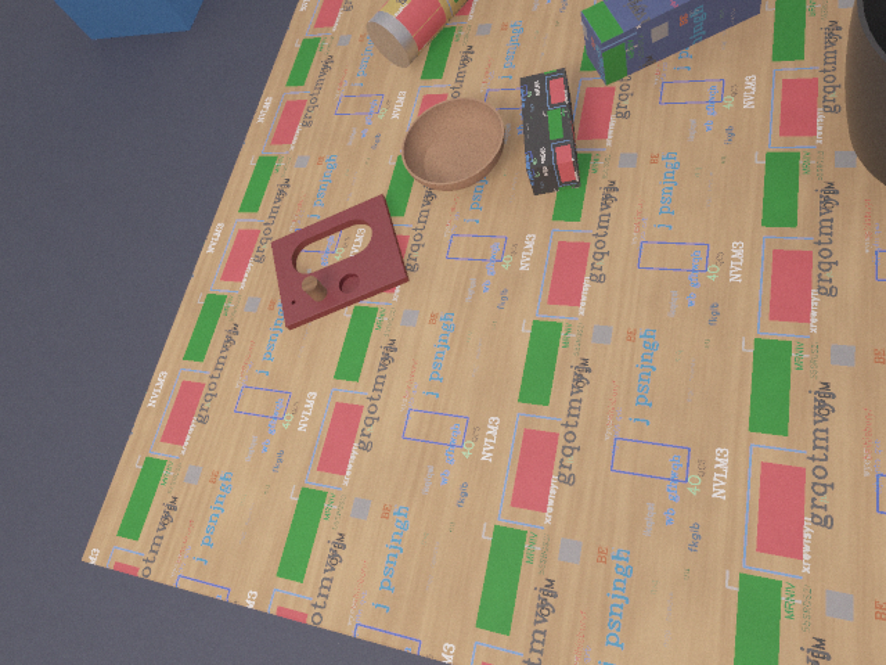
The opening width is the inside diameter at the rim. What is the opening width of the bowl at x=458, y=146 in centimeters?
about 9.4 cm
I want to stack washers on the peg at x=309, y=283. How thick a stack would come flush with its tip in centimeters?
about 2.0 cm
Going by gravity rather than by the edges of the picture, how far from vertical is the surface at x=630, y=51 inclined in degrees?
about 0 deg
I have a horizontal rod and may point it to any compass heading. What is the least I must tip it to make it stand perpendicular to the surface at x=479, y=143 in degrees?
about 90 deg
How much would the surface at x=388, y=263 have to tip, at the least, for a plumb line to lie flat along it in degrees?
about 90 deg
